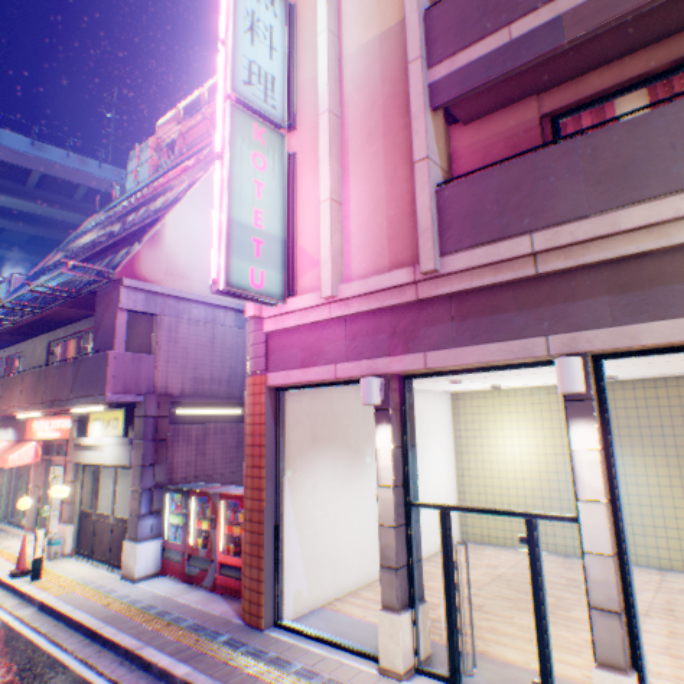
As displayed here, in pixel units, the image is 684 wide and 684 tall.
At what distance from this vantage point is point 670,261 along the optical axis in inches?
195

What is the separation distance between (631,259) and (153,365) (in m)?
11.0

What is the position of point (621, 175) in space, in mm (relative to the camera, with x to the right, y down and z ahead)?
(3246, -1939, 5186)

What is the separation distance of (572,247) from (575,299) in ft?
2.09

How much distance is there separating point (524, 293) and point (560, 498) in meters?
8.56

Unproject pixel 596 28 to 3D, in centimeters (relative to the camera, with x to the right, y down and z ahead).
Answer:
(320, -395, 556)

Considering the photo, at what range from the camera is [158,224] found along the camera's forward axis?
14.2 meters

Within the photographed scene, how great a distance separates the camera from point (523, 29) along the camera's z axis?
20.3ft

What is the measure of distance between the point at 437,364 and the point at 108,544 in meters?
10.9

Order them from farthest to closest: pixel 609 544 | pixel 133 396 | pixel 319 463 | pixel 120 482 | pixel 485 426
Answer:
pixel 120 482
pixel 485 426
pixel 133 396
pixel 319 463
pixel 609 544

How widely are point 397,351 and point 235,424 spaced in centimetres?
830

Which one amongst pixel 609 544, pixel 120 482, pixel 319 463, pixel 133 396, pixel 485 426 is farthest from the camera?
pixel 120 482

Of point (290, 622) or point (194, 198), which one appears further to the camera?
point (194, 198)

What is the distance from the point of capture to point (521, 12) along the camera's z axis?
6224 millimetres

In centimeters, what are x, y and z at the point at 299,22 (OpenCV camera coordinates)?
(-90, -687, 973)

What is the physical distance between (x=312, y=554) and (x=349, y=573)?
1319 millimetres

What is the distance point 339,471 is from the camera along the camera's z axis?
10.3 meters

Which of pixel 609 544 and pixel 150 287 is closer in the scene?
pixel 609 544

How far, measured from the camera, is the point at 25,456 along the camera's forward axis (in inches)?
643

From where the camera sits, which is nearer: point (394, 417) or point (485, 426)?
point (394, 417)

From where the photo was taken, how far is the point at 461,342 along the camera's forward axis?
6486mm

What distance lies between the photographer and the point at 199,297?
44.3 feet

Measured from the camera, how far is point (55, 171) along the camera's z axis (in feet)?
129
